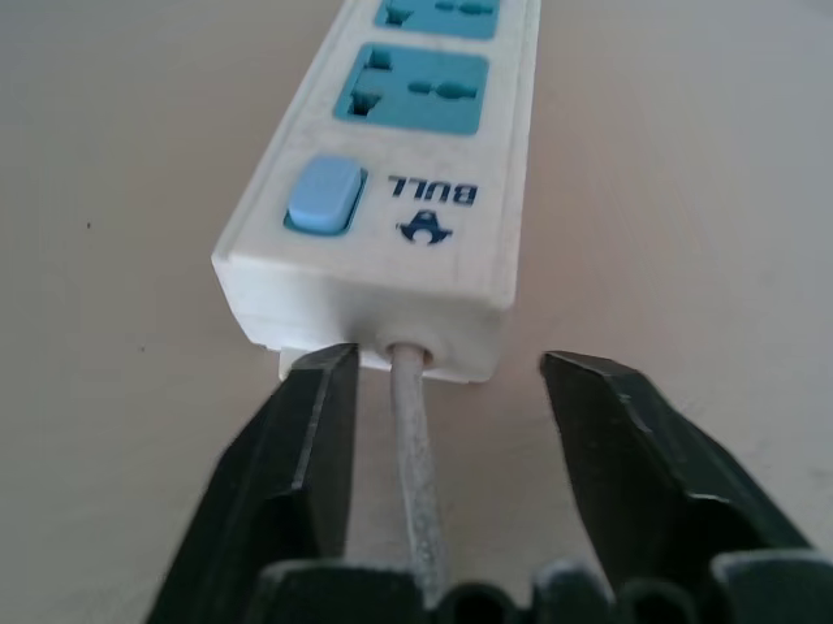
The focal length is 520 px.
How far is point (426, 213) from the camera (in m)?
0.10
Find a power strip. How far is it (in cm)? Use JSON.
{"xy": [371, 234], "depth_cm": 10.2}
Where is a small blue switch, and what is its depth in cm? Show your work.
Pixel: (328, 187)
Edges: (296, 185), (354, 204)
Apparent size = √((354 - 296)² + (204 - 185)²) = 61 px
True size ≈ 1.2 cm
Distance from the camera = focal length · true size / apparent size = 520 · 1.2 / 61 = 10.2 cm
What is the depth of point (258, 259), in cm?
9.9
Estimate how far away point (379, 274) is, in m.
0.10
